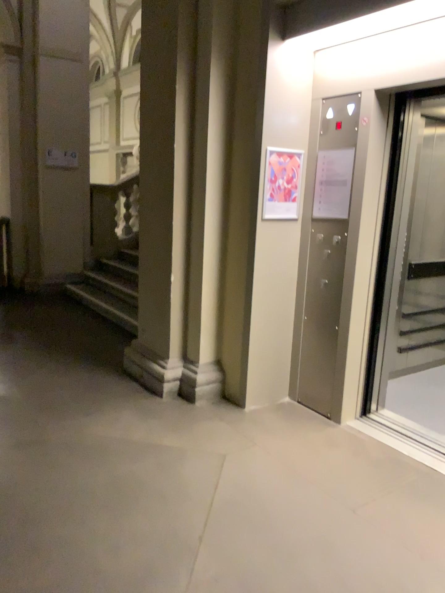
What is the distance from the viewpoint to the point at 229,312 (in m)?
3.55

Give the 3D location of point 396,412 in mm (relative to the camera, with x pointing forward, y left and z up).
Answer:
(3596, -1268, -888)

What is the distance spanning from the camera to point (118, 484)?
2516 mm

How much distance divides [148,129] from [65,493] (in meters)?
2.41

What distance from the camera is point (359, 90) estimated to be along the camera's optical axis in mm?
2961

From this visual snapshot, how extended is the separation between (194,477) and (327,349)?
1.26 metres

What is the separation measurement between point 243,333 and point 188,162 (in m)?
1.25

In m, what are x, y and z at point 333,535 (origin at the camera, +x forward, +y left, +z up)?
(2.22, -0.50, -1.10)

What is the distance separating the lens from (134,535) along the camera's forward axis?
2150 millimetres

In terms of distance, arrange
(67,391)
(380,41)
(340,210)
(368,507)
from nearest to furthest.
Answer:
(368,507), (380,41), (340,210), (67,391)

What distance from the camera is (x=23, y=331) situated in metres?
4.91

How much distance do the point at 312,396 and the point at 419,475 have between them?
36.0 inches

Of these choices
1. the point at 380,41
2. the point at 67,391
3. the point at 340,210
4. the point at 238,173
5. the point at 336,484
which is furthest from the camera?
the point at 67,391

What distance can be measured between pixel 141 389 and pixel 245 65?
7.83 ft

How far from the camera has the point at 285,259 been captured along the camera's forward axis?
135 inches

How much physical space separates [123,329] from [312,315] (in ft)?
7.40

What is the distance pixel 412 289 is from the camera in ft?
13.3

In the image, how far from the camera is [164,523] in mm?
2232

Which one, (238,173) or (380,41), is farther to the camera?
(238,173)

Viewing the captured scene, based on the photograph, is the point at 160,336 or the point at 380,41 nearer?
the point at 380,41

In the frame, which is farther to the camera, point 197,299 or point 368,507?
point 197,299

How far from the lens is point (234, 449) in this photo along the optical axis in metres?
2.92

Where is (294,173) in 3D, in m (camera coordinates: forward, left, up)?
(3.35, -0.49, 0.79)
